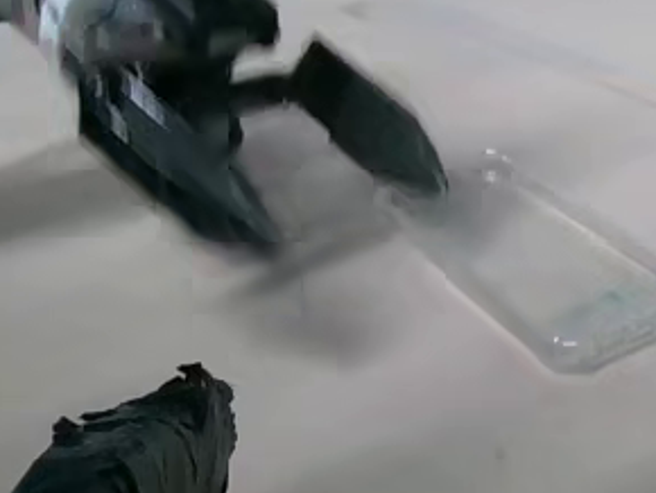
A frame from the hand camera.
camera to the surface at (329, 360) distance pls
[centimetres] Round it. 25 centimetres.
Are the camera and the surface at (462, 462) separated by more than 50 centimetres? No.
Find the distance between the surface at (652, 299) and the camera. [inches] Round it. 10 inches.
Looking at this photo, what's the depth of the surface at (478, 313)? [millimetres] 260 millimetres.
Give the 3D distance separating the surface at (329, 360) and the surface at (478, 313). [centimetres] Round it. 5 centimetres.
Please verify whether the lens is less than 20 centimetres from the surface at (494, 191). No.
